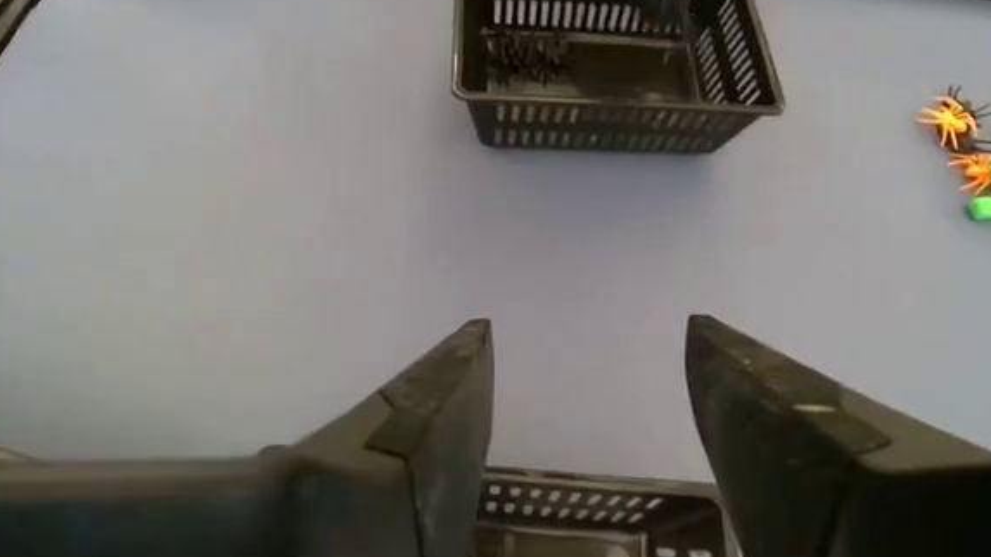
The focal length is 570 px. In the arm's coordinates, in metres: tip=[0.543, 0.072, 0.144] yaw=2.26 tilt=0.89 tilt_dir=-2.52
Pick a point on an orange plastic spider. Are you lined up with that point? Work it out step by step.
Orange plastic spider: pixel (952, 118)
Where the gripper would land if lowered straight down: (529, 475)
Offset right in the image ≈ 0.252 m
Offset up in the image ≈ 0.202 m
Image right, in the arm's axes = (cos(yaw), sin(yaw)) = (cos(2.26), sin(2.26)) = (-0.636, 0.772)
Image up, in the arm's axes = (-sin(yaw), cos(yaw)) = (-0.772, -0.636)
Move = offset right * image right + offset up * image up = 0.252 * (-0.636, 0.772) + 0.202 * (-0.772, -0.636) = (-0.316, 0.066) m
New position = tip + move = (0.543, 0.072) + (-0.316, 0.066) = (0.227, 0.138) m
Distance to move = sqrt((-0.316)^2 + 0.066^2) = 0.323 m
Lined up (within 0.02 m)? 0.323 >= 0.02, so no
